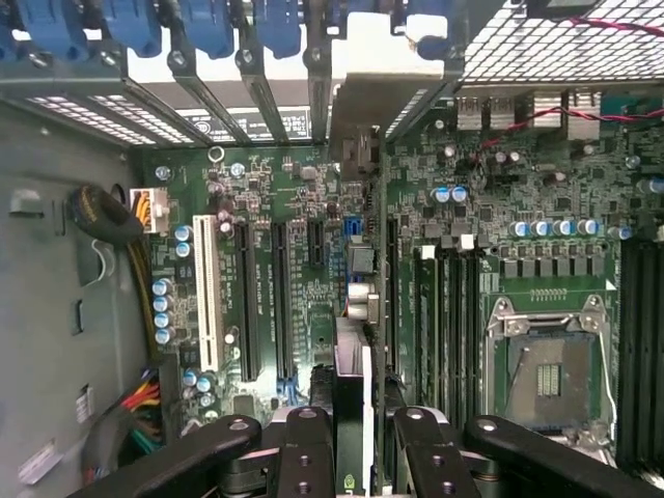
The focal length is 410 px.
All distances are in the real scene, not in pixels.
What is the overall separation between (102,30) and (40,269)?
0.298ft

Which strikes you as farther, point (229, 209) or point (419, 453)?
point (229, 209)

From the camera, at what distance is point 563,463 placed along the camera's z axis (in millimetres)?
83

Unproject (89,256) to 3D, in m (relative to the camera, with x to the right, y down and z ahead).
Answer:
(-0.110, 0.001, 0.184)

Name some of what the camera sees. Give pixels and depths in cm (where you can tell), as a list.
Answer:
- silver bracket (379,92)
- gpu (353,379): 11.9 cm
- memory sockets (447,310): 23.7 cm
- motherboard (280,197): 23.1 cm

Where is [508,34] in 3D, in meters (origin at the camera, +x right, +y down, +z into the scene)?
(0.062, -0.077, 0.142)

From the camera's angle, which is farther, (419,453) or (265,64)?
(265,64)

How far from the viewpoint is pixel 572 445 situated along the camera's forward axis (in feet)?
0.791

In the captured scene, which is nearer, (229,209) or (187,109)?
(187,109)

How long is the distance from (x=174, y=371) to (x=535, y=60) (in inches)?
9.20

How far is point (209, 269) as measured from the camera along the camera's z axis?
22.1 cm

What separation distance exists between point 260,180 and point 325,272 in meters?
0.064

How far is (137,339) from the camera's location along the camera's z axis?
0.225 meters

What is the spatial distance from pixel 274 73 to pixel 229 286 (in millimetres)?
137

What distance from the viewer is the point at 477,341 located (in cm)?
23.7

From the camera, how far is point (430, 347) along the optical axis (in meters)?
0.237

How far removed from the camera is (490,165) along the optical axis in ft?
0.761

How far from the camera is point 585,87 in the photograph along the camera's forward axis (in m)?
0.201
